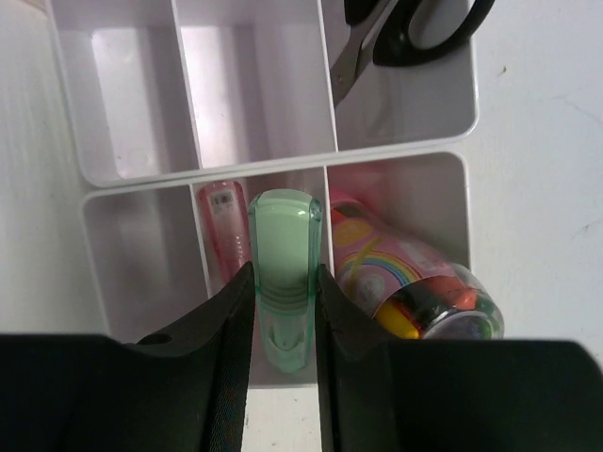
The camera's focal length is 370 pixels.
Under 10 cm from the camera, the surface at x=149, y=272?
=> No
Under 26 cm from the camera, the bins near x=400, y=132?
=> Yes
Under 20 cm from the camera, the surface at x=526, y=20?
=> No
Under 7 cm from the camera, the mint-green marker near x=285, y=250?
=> No
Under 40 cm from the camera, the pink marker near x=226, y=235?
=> Yes
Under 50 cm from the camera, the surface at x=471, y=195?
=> Yes
